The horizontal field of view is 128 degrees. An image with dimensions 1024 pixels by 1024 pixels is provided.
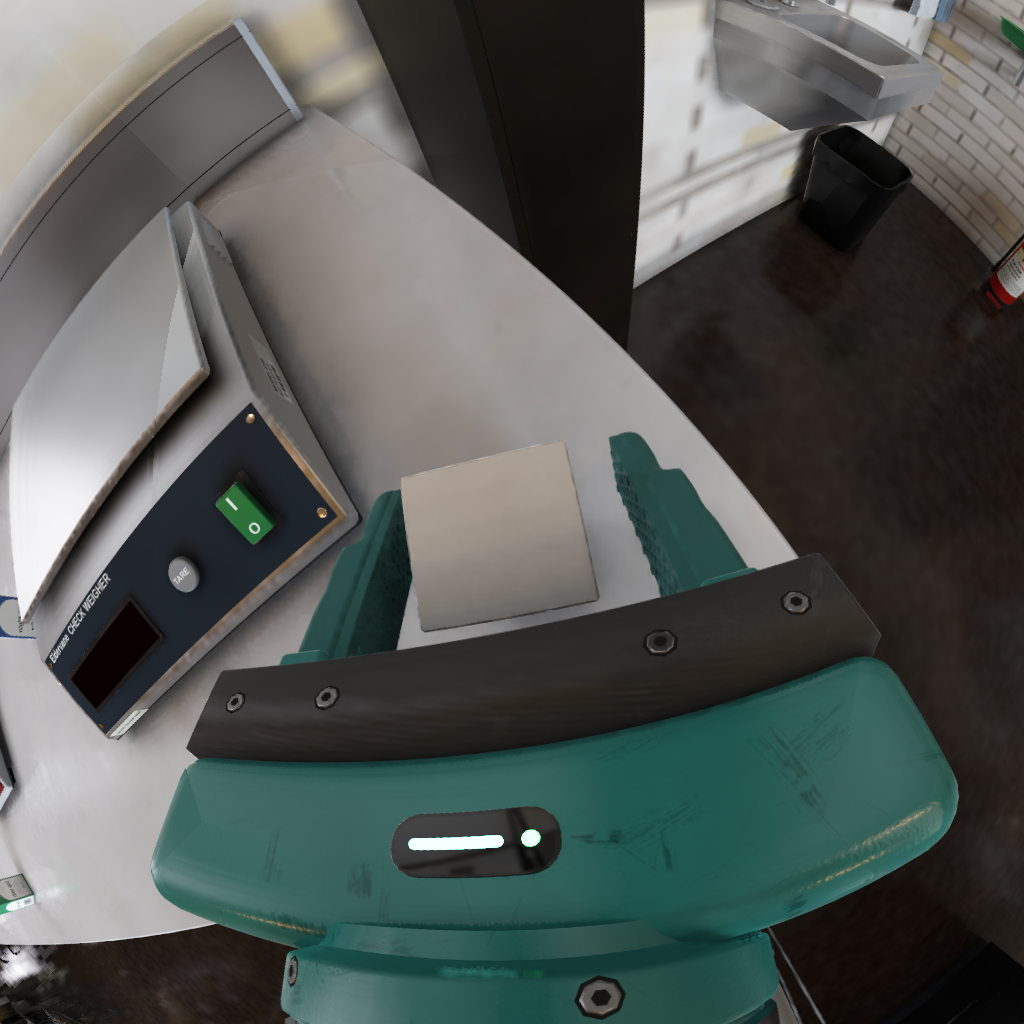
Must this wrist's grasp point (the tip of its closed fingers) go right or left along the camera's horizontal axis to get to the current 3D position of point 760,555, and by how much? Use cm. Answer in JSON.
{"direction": "right", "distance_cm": 11.7}

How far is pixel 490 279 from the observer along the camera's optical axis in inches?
9.74

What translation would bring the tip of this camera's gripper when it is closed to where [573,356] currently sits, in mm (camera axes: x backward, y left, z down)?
(-76, -33, -73)

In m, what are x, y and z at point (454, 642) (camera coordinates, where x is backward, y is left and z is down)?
(-0.068, 0.009, 0.020)

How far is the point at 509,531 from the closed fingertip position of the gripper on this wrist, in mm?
51

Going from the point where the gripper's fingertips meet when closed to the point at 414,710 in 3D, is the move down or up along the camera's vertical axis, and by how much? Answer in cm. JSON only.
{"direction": "down", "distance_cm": 3.6}

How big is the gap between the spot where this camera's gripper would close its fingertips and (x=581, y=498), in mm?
69

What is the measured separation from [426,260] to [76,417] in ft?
0.852

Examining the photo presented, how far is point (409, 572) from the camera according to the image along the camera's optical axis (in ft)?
0.452

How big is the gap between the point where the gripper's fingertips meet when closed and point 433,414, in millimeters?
101

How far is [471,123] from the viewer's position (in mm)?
359

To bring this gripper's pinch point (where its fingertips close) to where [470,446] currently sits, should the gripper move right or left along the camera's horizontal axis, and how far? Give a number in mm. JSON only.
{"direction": "left", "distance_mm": 20}

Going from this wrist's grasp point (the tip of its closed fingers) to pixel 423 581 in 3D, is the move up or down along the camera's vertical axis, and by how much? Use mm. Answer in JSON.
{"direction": "down", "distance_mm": 24}

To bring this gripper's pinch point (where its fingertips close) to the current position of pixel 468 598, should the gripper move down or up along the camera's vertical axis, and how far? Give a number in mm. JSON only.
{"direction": "down", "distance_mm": 28}

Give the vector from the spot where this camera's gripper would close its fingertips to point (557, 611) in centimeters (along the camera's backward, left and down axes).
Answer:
(-5.2, -2.1, 5.4)

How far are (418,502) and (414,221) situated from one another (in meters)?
0.261

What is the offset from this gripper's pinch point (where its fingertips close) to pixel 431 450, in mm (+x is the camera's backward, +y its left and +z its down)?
(-78, 41, -23)

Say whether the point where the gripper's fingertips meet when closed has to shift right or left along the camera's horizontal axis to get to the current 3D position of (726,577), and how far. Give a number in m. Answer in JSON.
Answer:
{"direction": "right", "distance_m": 0.040}

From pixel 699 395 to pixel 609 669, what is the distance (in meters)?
1.243

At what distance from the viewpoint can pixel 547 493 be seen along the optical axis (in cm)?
10.3
